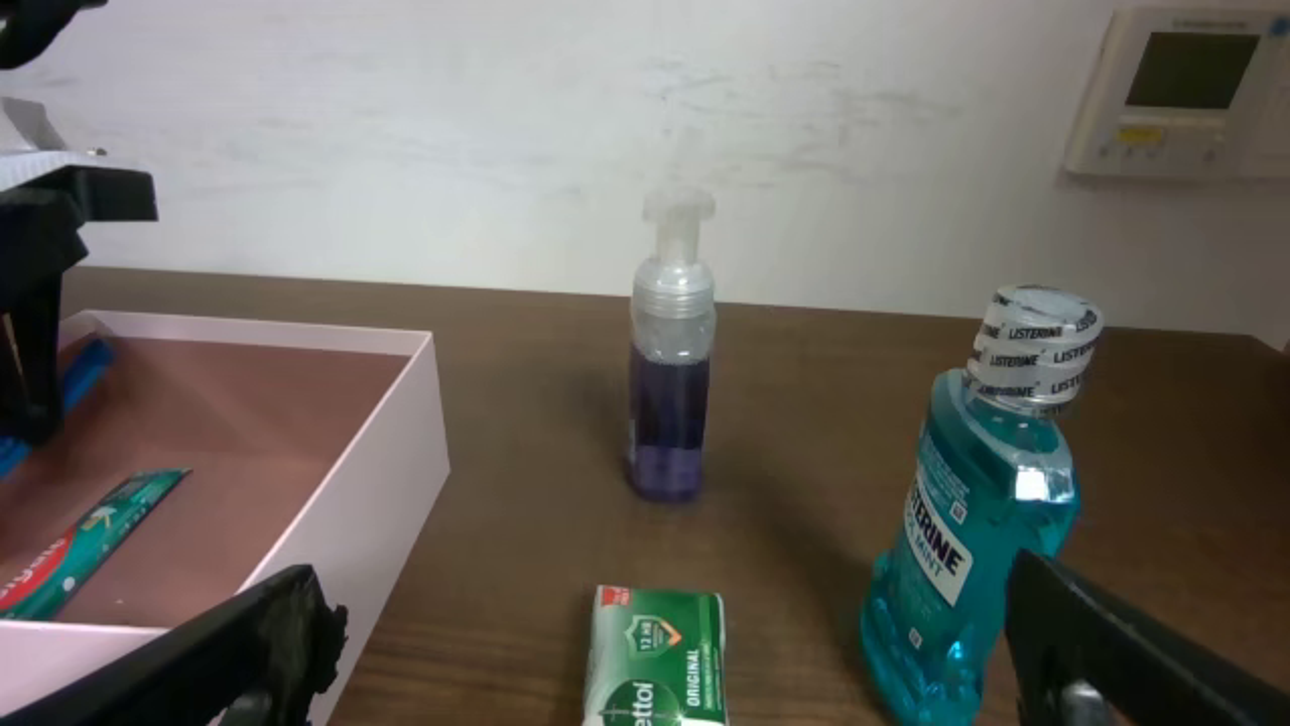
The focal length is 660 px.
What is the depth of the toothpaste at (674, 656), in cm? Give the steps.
Real span ≈ 5.0 cm
Edges: (591, 656), (722, 656)
Span in the image = 722 - 591 = 131 px
Depth = focal length × real span / span in the image = 660 × 5.0 / 131 = 25.2 cm
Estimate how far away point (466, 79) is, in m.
0.554
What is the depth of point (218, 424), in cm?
37.9
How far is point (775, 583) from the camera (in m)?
0.323
